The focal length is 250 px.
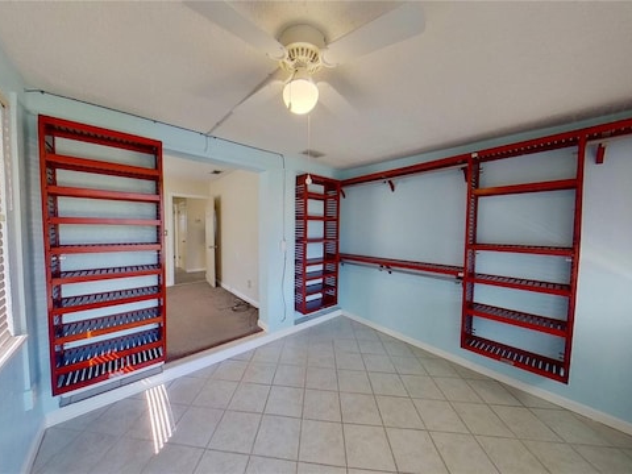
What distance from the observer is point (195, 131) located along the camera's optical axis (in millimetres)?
2151

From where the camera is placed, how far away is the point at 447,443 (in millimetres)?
1695

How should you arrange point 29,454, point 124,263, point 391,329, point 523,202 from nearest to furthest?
point 29,454 < point 124,263 < point 523,202 < point 391,329

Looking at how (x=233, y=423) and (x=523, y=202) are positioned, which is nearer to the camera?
(x=233, y=423)

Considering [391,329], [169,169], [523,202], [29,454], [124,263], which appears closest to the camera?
[29,454]

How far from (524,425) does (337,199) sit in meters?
2.71

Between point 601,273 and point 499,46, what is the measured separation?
5.97 feet

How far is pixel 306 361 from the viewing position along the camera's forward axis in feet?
8.35

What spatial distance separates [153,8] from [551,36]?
5.37ft

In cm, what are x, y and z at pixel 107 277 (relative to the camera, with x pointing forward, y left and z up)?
(163, 147, -28)

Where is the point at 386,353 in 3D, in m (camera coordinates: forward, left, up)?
(2.78, -0.73, -1.26)

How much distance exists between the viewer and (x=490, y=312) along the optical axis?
7.52ft

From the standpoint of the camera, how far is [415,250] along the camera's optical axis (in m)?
3.02

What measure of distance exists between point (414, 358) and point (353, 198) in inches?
81.8

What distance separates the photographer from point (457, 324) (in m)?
2.69

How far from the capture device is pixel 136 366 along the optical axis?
5.75 ft

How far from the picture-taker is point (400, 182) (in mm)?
3090

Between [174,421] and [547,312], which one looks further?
[547,312]

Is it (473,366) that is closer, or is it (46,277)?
(46,277)

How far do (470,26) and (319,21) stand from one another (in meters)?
0.62

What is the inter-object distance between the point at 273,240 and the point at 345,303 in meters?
1.54

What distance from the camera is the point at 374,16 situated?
103 cm

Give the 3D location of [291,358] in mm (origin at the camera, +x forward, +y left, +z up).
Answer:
(2581, 281, -1258)
